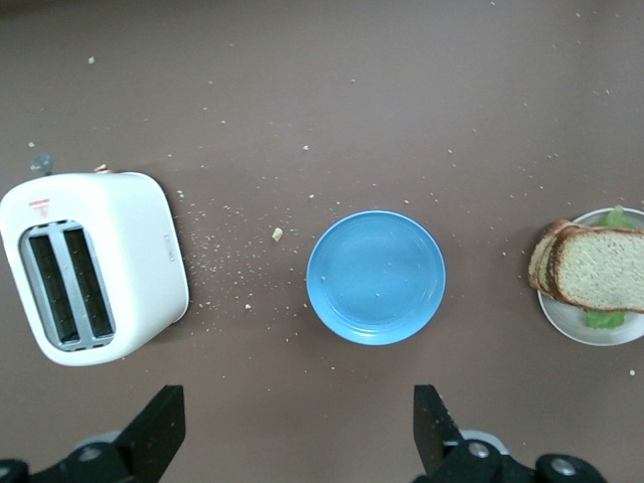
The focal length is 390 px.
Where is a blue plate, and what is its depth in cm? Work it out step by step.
Location: (376, 266)
Opposite edges: (307, 278), (445, 278)
Span in pixels = 445 - 307 = 138 px
Real span ~ 19.7 cm
Distance from the camera = focal length * real span / span in pixels = 390 * 19.7 / 138 = 55.7 cm
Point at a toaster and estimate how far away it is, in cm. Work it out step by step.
Location: (91, 242)
Opposite edges: (71, 173), (123, 356)
Span in pixels = sqrt((123 - 71)**2 + (356 - 173)**2) = 190 px
Real span ~ 21.3 cm
Distance from the camera = focal length * real span / span in pixels = 390 * 21.3 / 190 = 43.7 cm
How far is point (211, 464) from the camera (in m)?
0.646
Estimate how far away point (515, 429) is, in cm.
60.8
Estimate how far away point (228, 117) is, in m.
0.555
